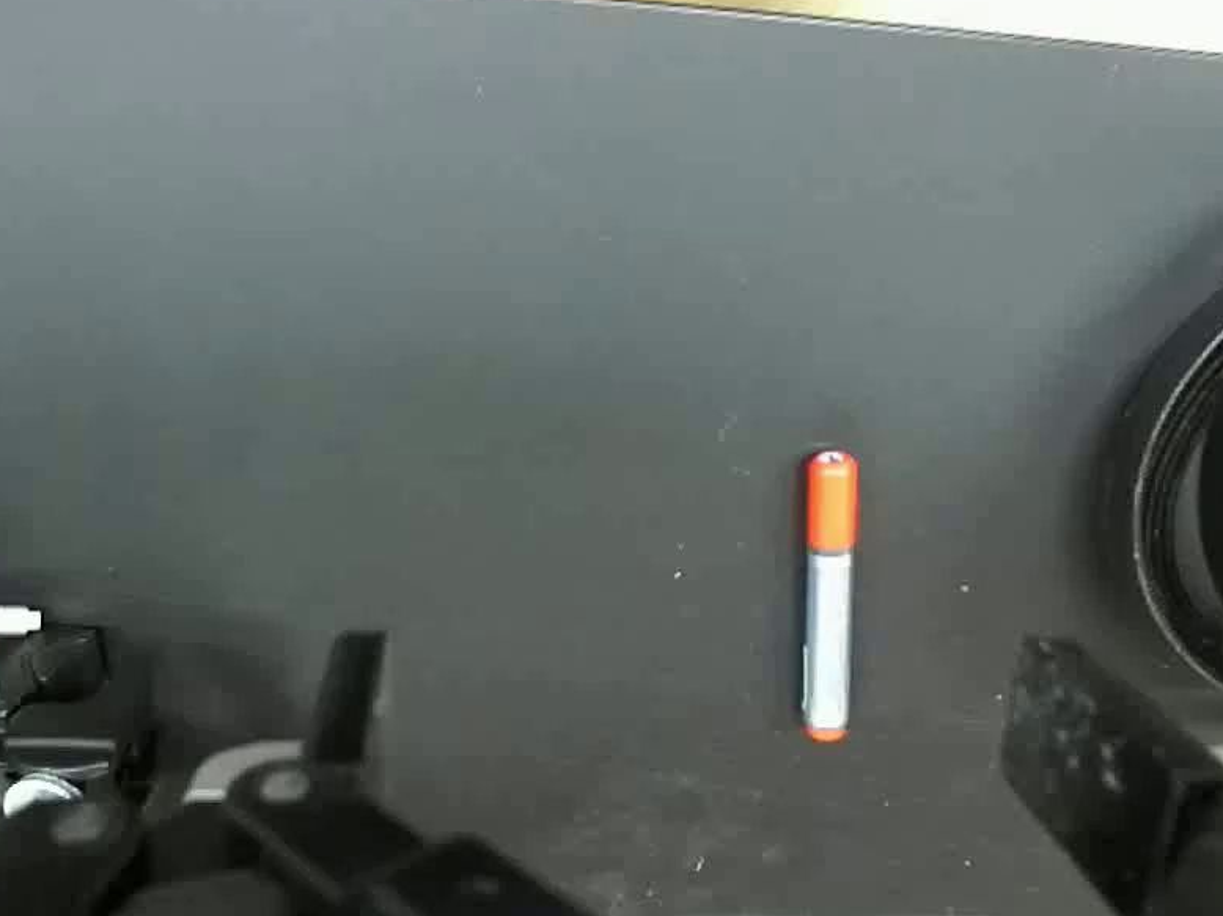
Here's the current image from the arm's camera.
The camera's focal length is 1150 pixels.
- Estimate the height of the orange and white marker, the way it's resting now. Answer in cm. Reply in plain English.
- The orange and white marker stands 1.7 cm high.
